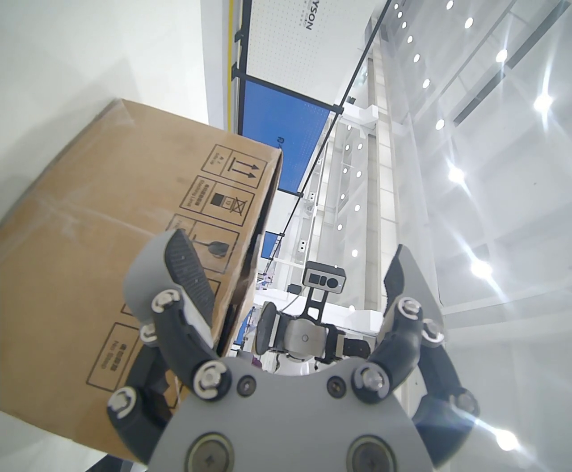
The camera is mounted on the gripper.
**Question:** I'm trying to tell which is farther from the camera, the surface at (313,434) or the surface at (146,318).
**Answer:** surface at (146,318)

**Question:** I'm trying to tell which is farther from the camera, the surface at (173,24) or the surface at (300,101).
**Answer:** surface at (300,101)

**Question:** I'm trying to tell which is farther from the camera, the surface at (166,187) or the surface at (373,13).
**Answer:** surface at (373,13)

**Question:** camera to the surface at (225,91) distance pls
I need it in meters. Leave out the unit.
**Answer:** 2.000

**Question:** Distance between the surface at (166,187) and the surface at (146,318) please
I need it in meters. Leave out the unit.
**Answer:** 0.116

**Question:** Estimate, in the real 3D scene, the distance from the surface at (173,24) to the surface at (300,101). I need it in meters. Leave out the unit.
**Answer:** 2.254

